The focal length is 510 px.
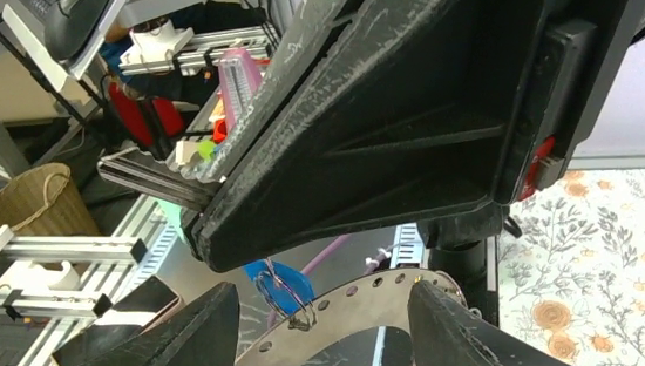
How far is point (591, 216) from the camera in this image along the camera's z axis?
0.644 metres

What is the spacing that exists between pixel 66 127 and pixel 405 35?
9.433 feet

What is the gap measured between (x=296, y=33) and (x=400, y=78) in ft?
0.088

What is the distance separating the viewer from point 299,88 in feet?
0.374

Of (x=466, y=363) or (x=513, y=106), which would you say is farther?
(x=513, y=106)

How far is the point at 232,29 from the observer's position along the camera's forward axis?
55.60 inches

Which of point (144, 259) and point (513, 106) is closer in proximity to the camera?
point (513, 106)

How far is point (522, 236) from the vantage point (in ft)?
2.104

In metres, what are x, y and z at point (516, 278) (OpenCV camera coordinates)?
(0.230, 0.113, 0.589)

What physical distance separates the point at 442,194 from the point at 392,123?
1.10 inches

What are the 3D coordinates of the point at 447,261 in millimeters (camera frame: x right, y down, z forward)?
(142, 89, 569)

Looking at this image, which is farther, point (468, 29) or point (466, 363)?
point (468, 29)

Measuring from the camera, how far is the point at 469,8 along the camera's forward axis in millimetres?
115

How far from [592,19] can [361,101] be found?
0.054 metres

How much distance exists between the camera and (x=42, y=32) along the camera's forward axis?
2.035 feet

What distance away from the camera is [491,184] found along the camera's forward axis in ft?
0.446

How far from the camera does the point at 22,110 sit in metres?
2.877
